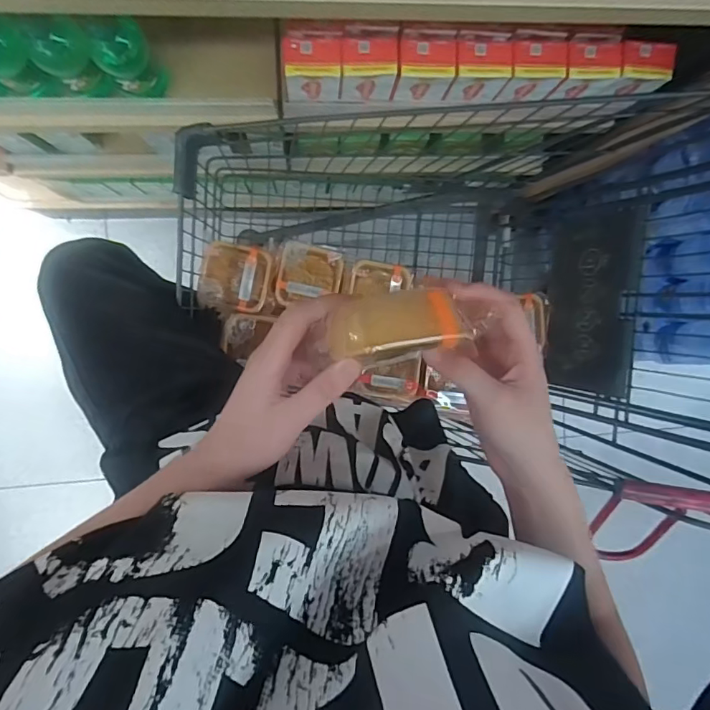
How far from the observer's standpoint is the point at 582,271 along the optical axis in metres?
0.73

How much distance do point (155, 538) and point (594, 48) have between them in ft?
2.21

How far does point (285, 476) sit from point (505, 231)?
721mm

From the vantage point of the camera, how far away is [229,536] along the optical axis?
0.804ft

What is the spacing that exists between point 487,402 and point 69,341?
0.49m

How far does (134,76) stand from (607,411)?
736 mm

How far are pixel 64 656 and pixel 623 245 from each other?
728 millimetres

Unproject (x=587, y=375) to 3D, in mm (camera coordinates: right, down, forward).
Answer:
(340, 30, 728)

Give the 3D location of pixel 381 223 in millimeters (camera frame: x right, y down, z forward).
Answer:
(48, -240, 910)

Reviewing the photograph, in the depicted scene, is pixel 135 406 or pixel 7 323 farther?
pixel 7 323

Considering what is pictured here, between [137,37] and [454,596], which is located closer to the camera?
[454,596]

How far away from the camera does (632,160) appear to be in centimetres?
79.5

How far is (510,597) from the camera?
267mm

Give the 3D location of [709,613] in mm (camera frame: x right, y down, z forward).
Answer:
(1149, 838, 1616)

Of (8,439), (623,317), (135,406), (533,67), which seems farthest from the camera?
(8,439)

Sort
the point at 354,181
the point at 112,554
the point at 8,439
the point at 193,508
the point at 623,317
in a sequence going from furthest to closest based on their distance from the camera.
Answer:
the point at 8,439 → the point at 354,181 → the point at 623,317 → the point at 193,508 → the point at 112,554

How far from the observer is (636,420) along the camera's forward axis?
0.67 metres

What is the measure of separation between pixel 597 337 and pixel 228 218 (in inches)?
24.23

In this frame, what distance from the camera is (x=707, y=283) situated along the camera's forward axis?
0.73 m

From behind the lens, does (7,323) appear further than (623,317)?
Yes

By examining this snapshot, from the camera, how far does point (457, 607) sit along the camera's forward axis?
24.4 centimetres

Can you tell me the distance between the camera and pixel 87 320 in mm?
568

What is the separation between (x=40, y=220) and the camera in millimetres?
1290
